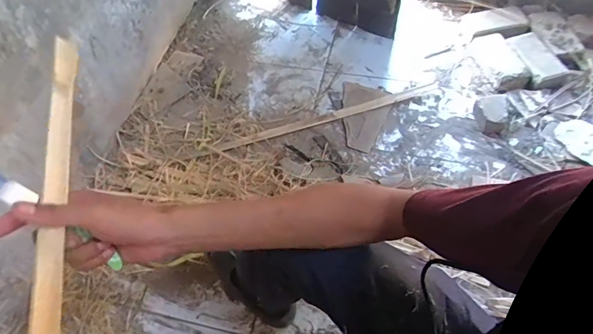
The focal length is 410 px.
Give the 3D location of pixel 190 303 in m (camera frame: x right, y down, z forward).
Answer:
(-0.279, 0.359, 1.090)

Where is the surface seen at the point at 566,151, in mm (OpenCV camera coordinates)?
(844, -50, 1298)

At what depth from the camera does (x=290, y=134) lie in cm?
136.0

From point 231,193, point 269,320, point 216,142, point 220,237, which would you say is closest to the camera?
point 220,237

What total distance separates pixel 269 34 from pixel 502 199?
1418 millimetres

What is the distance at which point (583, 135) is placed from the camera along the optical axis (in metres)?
1.320

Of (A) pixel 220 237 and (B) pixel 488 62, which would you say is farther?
(B) pixel 488 62

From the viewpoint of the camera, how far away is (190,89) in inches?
58.32

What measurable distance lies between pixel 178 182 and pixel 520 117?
1.118 m

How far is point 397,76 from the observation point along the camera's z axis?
1.511 metres

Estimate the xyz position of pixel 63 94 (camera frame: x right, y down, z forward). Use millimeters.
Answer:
(-254, -79, 452)

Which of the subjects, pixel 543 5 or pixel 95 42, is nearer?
pixel 95 42

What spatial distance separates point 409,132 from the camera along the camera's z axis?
4.462 ft

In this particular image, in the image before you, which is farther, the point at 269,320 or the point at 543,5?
the point at 543,5

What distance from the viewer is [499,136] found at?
4.391ft

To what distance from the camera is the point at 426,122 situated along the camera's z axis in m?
1.383

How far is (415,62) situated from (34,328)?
145.3cm

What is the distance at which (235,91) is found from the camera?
58.13 inches

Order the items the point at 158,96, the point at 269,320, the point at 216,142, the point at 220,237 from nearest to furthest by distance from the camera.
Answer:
the point at 220,237 → the point at 269,320 → the point at 216,142 → the point at 158,96

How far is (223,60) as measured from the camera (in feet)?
5.103

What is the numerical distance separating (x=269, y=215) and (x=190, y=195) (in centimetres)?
75.9

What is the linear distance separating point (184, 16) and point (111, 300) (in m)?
1.150

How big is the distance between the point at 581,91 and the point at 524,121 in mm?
264
